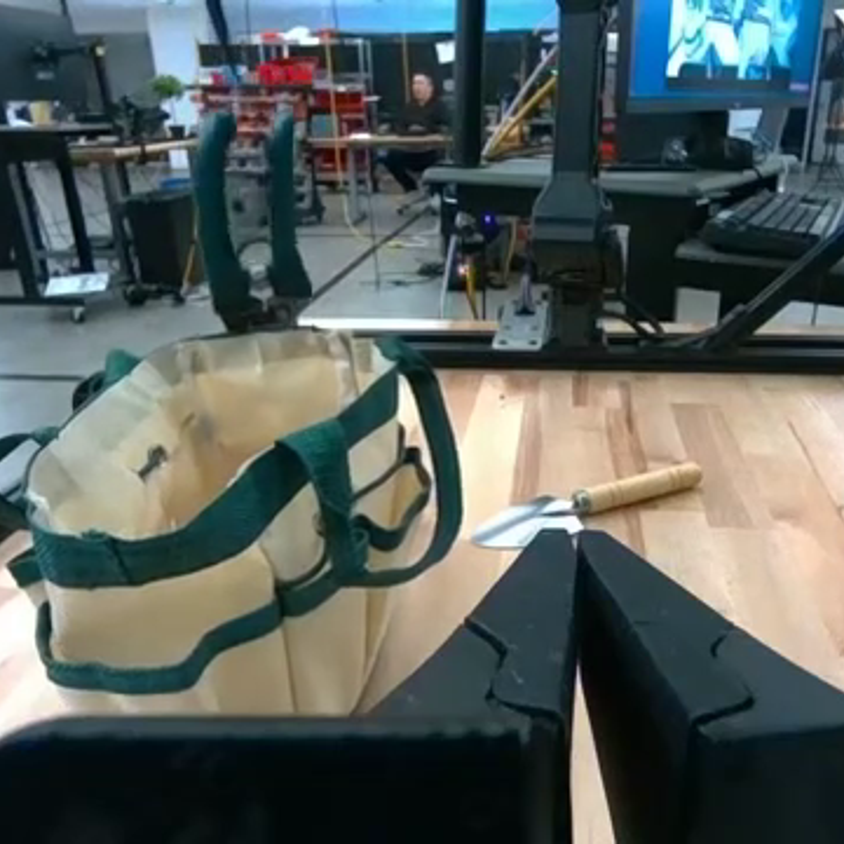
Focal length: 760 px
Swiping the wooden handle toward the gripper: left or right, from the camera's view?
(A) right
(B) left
(B)
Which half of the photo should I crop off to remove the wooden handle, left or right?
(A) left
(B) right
(B)
